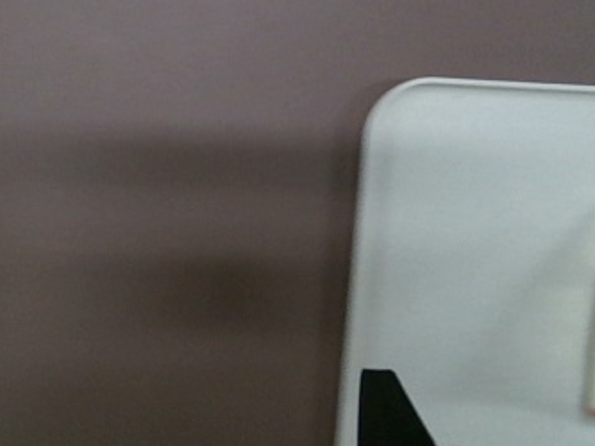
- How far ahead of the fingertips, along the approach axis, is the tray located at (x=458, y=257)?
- 228 millimeters
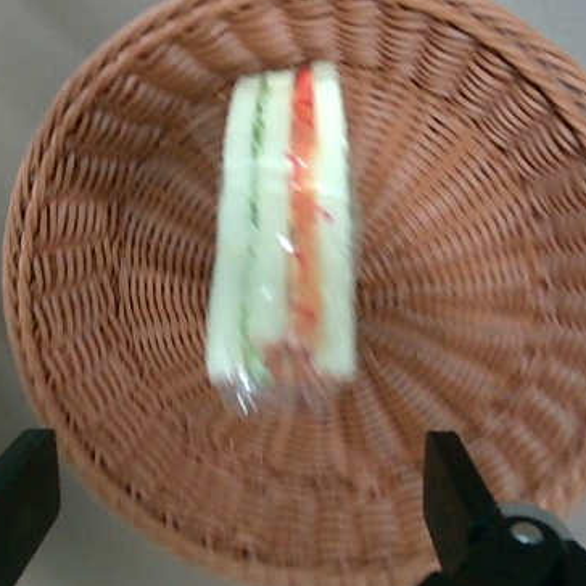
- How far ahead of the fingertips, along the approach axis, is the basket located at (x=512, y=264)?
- 144 millimeters
